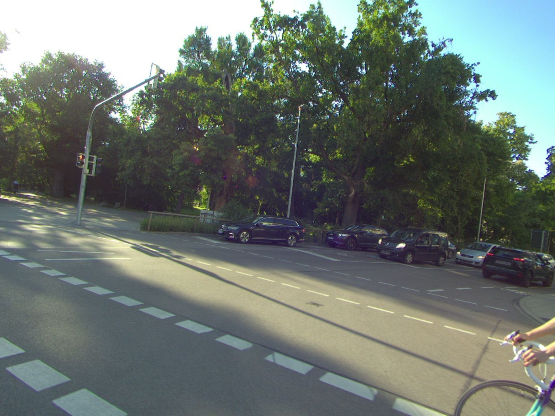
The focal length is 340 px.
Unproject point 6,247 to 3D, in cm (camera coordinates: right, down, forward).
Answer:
(-630, 88, 793)

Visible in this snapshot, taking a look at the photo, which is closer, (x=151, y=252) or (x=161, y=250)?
(x=151, y=252)

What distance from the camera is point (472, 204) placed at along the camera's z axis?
33524 millimetres

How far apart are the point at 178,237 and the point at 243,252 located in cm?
442

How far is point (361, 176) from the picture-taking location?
29.0 meters

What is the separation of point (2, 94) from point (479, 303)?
45.2 metres

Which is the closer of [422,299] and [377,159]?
[422,299]

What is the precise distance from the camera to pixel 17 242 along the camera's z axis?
28.9ft

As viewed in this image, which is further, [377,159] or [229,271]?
[377,159]

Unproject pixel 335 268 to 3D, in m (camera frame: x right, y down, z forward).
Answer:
(2.02, 2.04, 11.85)

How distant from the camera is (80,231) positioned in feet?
43.2

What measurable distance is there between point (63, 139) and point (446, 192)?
47.9 meters

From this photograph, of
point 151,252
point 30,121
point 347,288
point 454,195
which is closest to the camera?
point 347,288

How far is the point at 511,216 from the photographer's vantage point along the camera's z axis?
37726mm

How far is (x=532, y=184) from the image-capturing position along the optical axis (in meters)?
50.5

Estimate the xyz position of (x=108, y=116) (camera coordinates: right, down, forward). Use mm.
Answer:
(-20698, -10776, 42275)

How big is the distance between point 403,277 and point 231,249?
254 inches

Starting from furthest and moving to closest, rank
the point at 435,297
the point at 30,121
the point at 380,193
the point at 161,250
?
the point at 30,121 → the point at 380,193 → the point at 161,250 → the point at 435,297

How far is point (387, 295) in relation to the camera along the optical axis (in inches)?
330

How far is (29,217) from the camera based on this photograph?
16505 millimetres

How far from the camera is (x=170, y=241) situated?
1344 cm

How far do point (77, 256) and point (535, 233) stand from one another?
154 ft

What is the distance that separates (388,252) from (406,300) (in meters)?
9.01
